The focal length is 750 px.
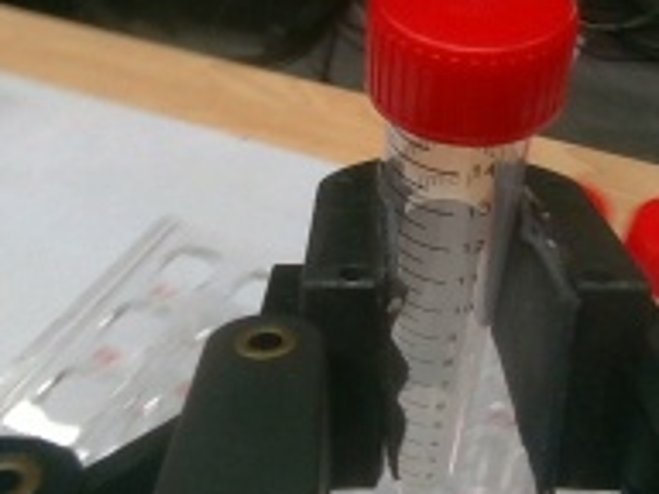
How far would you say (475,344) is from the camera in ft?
0.285

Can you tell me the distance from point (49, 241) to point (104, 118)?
0.098 meters

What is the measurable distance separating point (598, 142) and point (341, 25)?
28.91 inches

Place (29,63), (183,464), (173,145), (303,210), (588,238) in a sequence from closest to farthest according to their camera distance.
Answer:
(183,464) → (588,238) → (303,210) → (173,145) → (29,63)

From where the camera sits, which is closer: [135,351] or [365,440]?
[365,440]

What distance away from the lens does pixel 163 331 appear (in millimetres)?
200

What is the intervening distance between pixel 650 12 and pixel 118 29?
4.319 ft

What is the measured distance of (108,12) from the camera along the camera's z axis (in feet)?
5.110

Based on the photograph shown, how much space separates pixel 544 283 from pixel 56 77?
1.510ft

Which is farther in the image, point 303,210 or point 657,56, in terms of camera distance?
point 657,56

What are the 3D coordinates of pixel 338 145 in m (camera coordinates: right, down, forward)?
(0.005, -0.057, 0.416)

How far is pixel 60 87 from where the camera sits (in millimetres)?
429

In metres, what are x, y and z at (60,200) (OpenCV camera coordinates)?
(-0.124, -0.022, 0.352)

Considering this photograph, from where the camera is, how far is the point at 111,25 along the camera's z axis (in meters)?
1.566

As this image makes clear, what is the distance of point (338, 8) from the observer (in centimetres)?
184.8

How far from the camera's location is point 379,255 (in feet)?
0.258

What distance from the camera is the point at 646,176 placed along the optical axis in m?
0.391

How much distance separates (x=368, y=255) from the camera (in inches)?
3.09

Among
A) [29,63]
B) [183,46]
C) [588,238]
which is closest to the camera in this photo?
[588,238]

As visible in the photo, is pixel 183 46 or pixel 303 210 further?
pixel 183 46

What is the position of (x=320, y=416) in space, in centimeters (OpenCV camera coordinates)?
(-0.1, 1.4, 6.2)

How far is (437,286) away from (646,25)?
6.482 ft

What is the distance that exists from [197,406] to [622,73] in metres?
1.748
